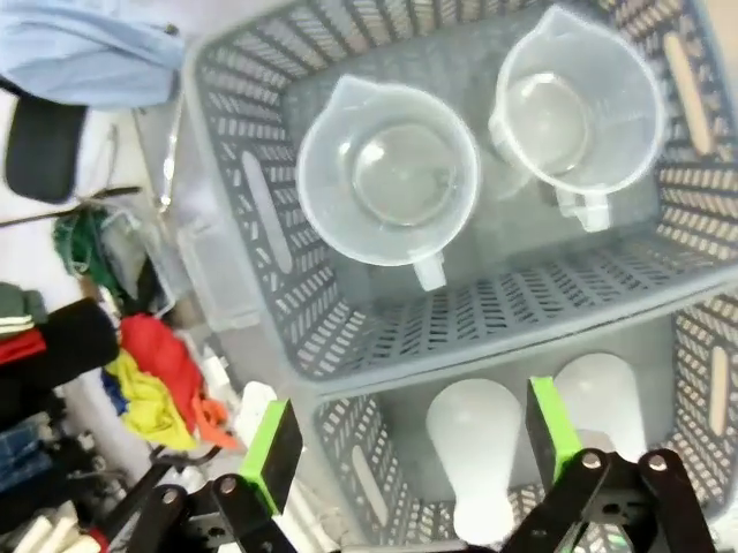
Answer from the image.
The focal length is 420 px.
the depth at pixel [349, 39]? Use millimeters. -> 264 millimeters from the camera.
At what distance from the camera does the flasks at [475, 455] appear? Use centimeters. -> 27.9 centimeters, roughly.
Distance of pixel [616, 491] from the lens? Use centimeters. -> 7.8 centimeters from the camera.
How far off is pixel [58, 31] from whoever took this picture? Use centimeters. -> I'd estimate 65.7 centimeters.
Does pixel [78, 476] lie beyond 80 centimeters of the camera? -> yes
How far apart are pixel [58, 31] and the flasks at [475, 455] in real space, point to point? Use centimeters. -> Around 116.1 centimeters.
